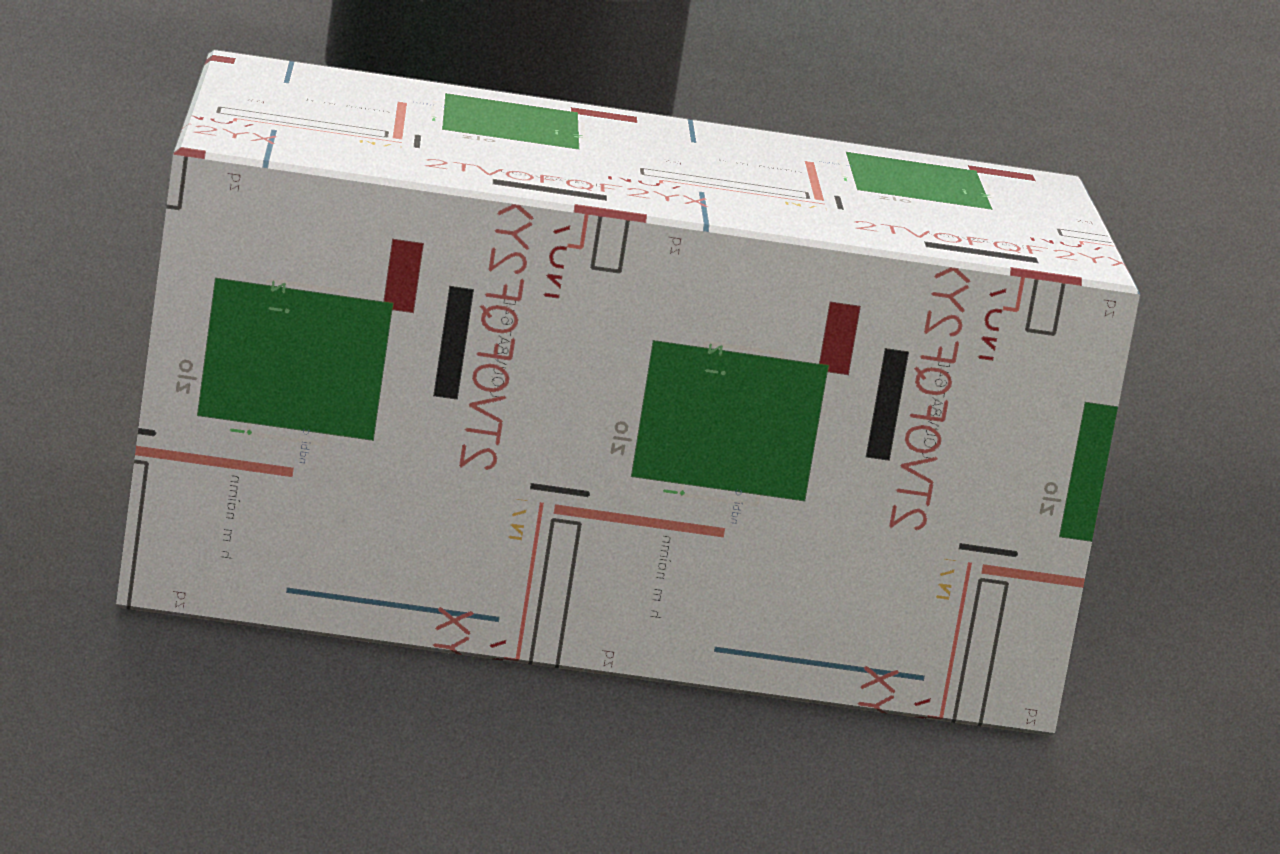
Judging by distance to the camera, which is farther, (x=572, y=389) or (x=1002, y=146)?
(x=1002, y=146)

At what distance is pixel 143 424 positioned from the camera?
56.9 cm

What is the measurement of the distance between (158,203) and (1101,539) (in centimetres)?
20.2

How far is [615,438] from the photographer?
571 mm

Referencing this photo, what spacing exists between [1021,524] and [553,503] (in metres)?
0.06

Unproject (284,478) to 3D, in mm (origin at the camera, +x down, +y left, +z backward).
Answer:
(7, 47, -571)

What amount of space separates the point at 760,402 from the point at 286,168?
0.228 feet

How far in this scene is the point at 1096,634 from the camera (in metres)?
0.63

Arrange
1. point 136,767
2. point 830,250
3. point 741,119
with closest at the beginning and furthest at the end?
point 136,767 < point 830,250 < point 741,119

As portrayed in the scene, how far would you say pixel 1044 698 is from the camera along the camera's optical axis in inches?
22.94

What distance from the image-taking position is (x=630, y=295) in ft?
1.85

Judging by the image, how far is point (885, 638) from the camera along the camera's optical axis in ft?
1.90

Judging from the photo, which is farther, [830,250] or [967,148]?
[967,148]

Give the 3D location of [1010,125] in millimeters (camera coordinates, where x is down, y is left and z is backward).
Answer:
(-67, -83, -967)

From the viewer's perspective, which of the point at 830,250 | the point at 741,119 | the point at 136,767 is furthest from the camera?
the point at 741,119

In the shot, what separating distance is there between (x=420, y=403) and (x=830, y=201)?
0.210 feet

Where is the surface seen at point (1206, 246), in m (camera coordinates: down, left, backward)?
(-0.037, -0.116, -0.882)

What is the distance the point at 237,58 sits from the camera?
2.017ft

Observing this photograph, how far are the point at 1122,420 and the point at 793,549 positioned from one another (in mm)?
181

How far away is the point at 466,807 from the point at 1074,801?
0.279 feet

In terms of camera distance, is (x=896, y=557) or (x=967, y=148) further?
(x=967, y=148)

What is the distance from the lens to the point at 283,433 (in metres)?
0.57

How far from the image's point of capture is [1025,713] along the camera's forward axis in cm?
58.3
